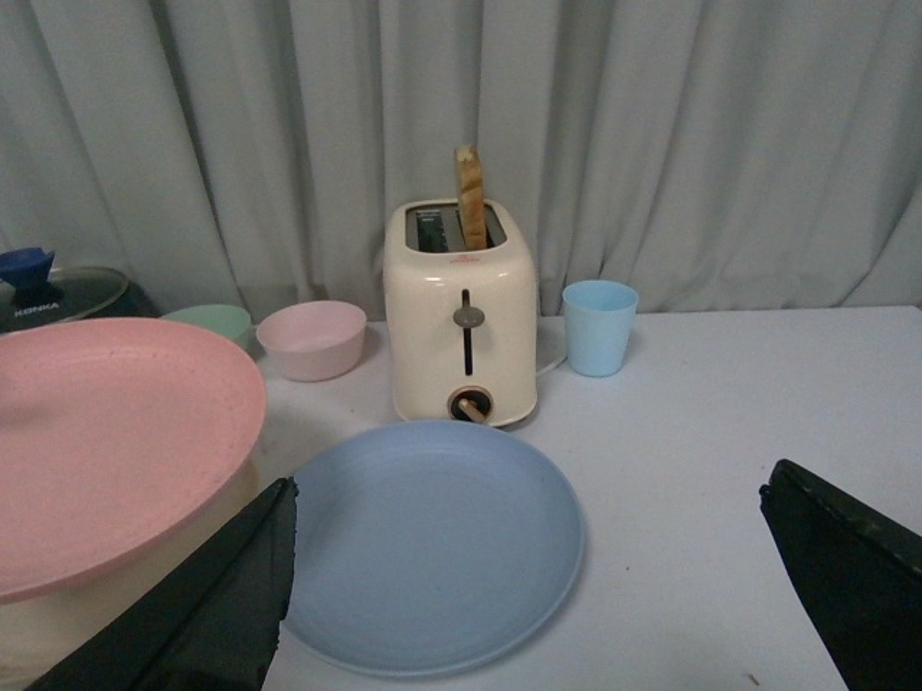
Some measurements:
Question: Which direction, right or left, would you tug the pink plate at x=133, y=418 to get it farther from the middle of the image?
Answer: Left.

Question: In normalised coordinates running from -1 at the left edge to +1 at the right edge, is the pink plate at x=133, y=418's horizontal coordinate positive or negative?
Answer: Negative.

